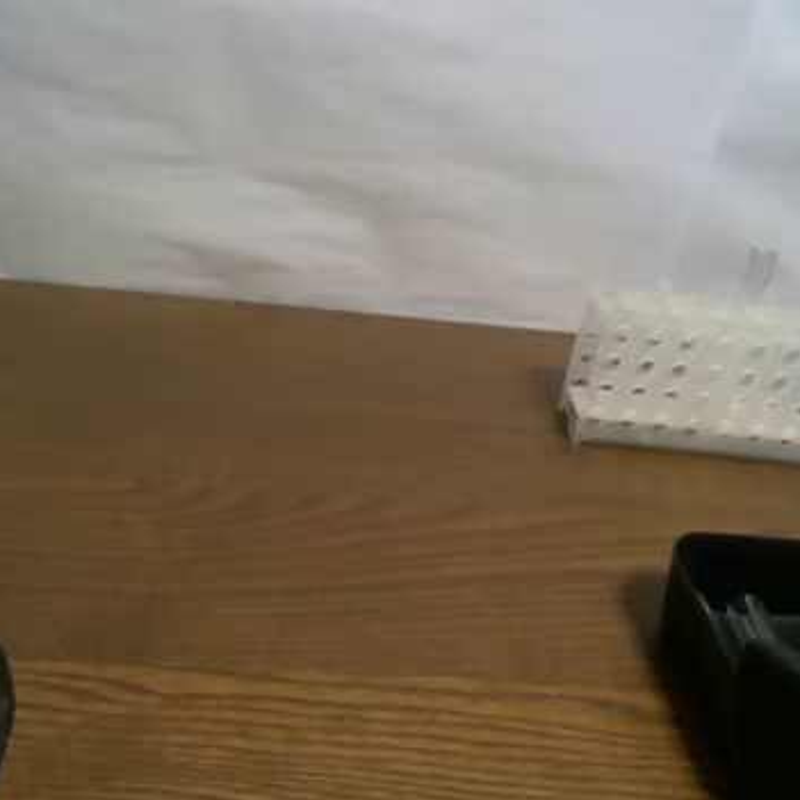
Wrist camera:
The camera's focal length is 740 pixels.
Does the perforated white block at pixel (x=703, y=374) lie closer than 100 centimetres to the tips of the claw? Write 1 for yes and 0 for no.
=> 1
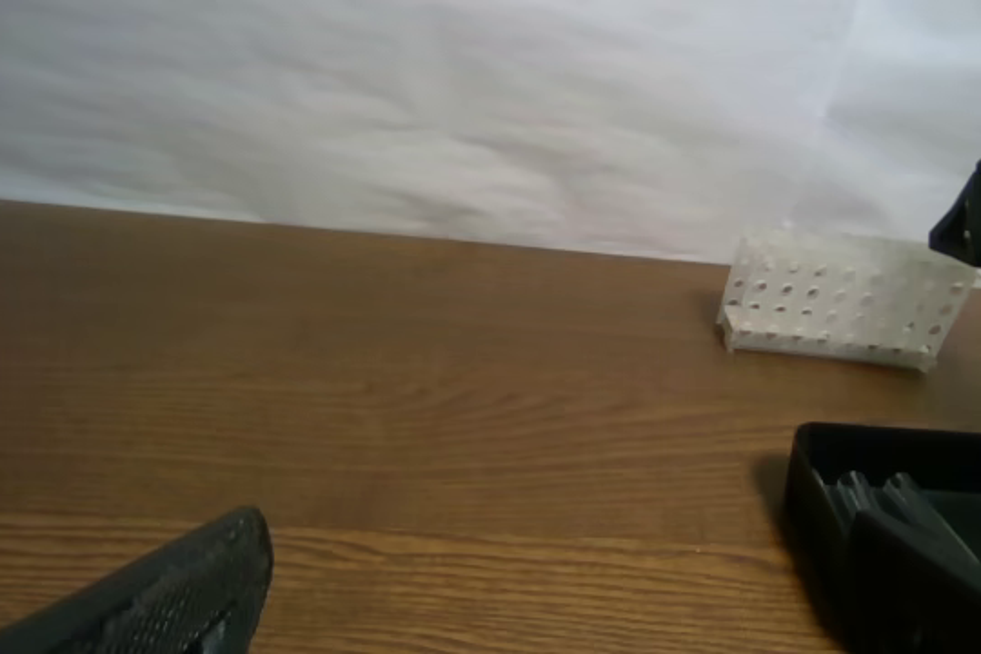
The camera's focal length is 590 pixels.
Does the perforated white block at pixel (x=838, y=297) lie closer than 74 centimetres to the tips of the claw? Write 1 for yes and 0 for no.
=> 1
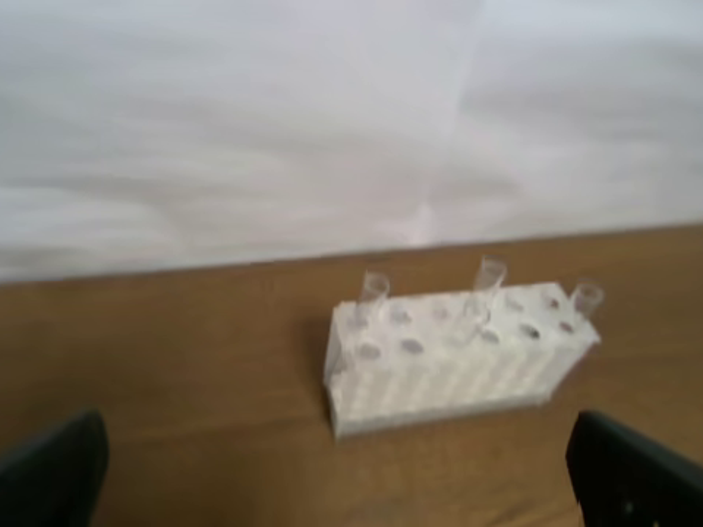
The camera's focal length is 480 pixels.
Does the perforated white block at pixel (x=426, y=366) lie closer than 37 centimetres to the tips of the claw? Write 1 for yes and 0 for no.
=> 1
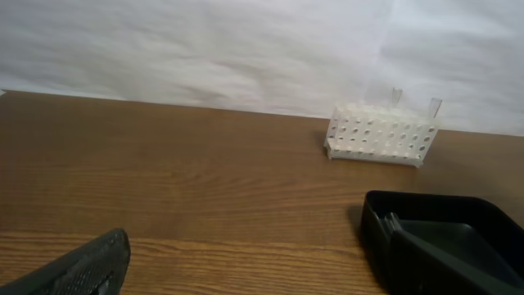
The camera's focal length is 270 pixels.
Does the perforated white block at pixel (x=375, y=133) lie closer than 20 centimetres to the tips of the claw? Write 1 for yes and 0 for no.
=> 0
